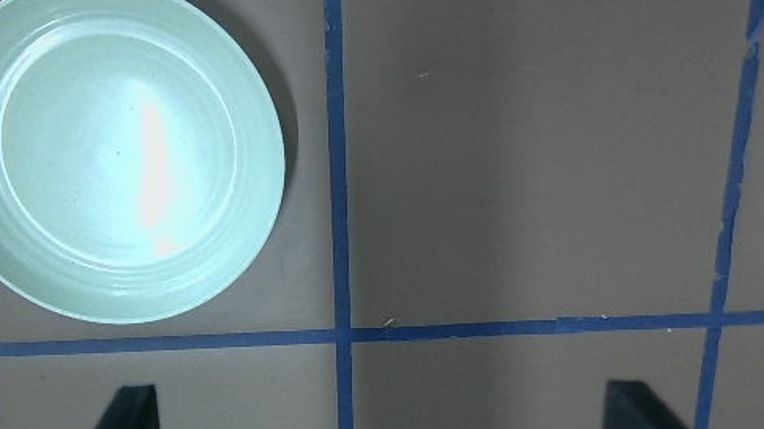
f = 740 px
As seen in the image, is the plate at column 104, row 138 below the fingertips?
No.
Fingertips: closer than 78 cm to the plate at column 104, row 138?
Yes.
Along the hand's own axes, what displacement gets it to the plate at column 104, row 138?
Left by 14.7 cm, up by 2.8 cm, forward by 27.9 cm.
